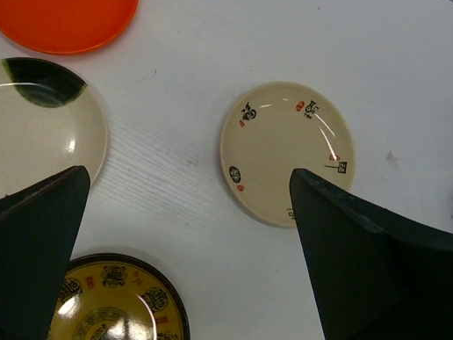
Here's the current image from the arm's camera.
Input: If an object sitting exactly at the photo's centre swapped places with the patched plate at [12, 129], which way would the patched plate at [12, 129] move, left or right?
Output: right
Input: Poking the patched plate at [12, 129] so it moves toward the image's vertical centre line: right or left side?
Output: left
